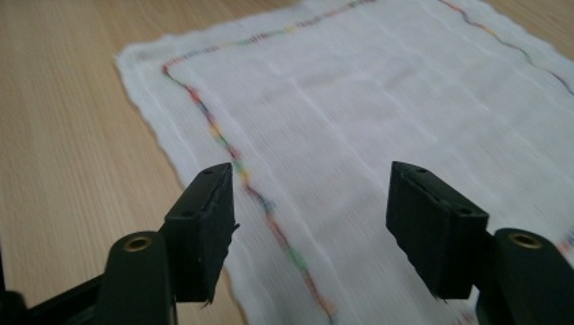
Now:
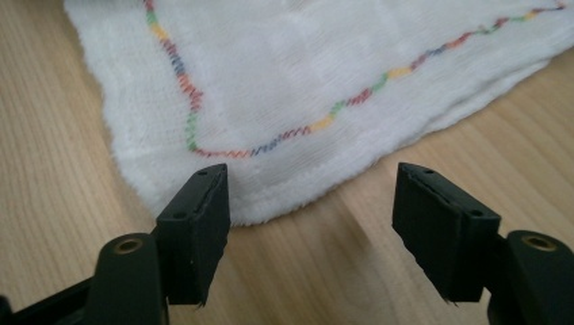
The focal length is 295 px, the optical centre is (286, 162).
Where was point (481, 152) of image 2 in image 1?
hidden
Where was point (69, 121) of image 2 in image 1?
hidden
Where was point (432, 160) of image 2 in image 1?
hidden
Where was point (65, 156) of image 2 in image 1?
hidden
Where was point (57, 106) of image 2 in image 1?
hidden
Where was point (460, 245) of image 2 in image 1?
on the gripper
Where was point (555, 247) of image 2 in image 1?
on the gripper
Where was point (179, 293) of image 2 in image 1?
on the gripper
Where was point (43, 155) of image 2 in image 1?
hidden
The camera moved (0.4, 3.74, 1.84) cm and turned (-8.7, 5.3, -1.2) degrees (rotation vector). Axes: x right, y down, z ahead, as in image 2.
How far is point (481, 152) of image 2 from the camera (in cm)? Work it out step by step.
Match in image 1: hidden, so can't triangulate
Estimated depth ≈ 13.9 cm
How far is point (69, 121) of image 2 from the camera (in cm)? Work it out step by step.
Match in image 1: hidden, so can't triangulate
Estimated depth ≈ 11.7 cm
